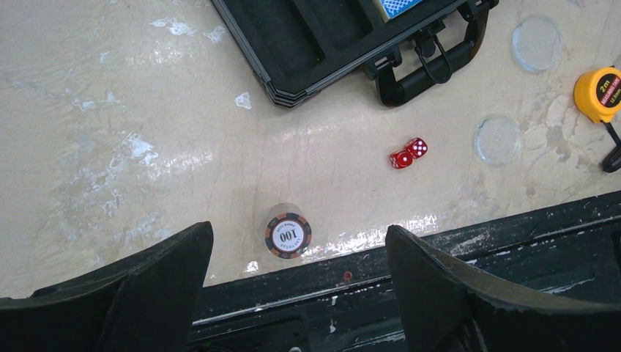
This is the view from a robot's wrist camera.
Query: Which has the larger depth value, the spot at pixel (247,28) or the spot at pixel (324,173)?
Result: spot at pixel (324,173)
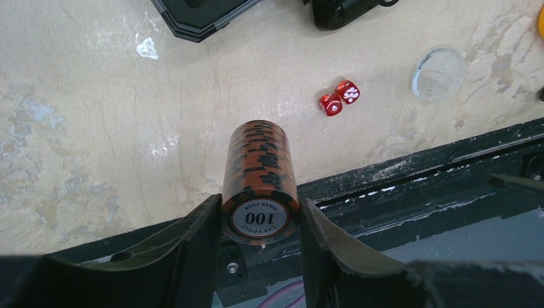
Query: Which has the larger depth value, the spot at pixel (284,265) or the spot at pixel (273,116)?
Result: spot at pixel (284,265)
